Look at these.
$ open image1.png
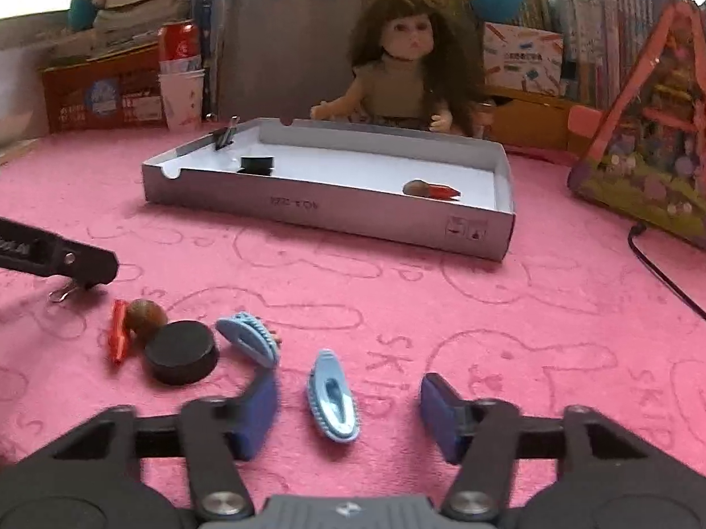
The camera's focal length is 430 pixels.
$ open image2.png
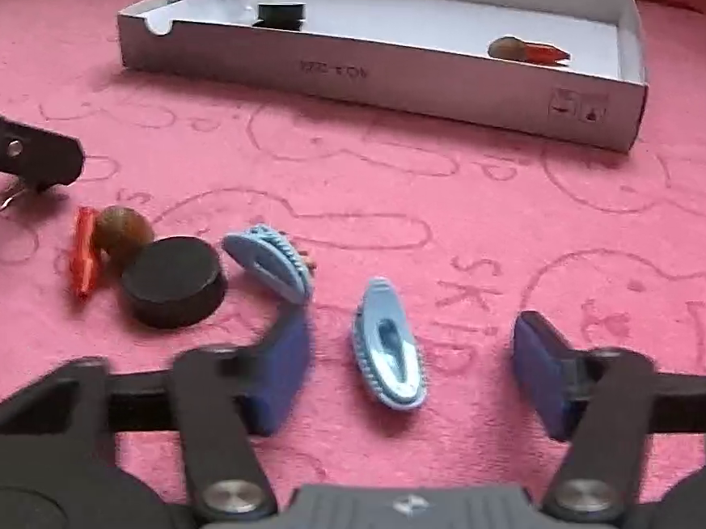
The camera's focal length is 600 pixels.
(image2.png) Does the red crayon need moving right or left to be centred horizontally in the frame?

right

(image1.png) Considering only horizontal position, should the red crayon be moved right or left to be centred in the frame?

right

